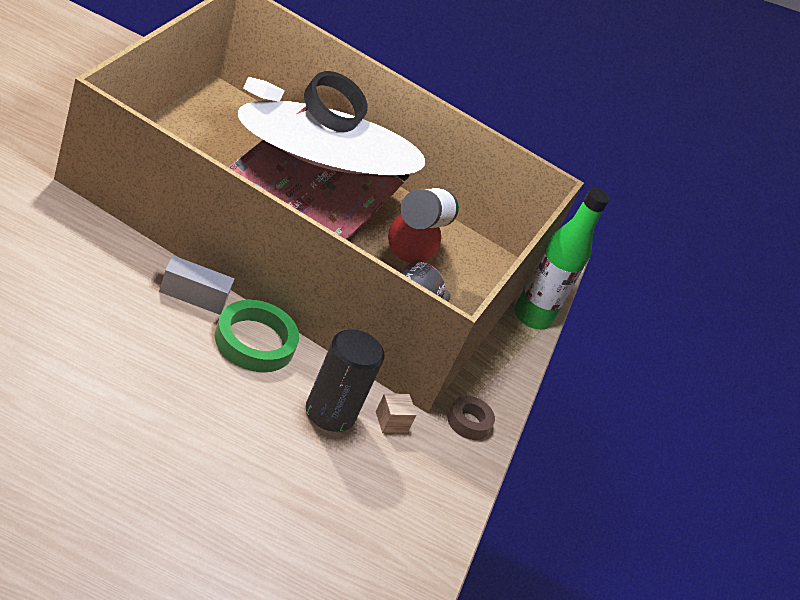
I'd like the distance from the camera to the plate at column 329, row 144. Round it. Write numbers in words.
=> One hundred ninety-four centimetres.
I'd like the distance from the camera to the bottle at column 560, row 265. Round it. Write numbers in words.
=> One hundred ninety-one centimetres.
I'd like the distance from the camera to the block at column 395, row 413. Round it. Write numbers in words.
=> One hundred seventy-three centimetres.
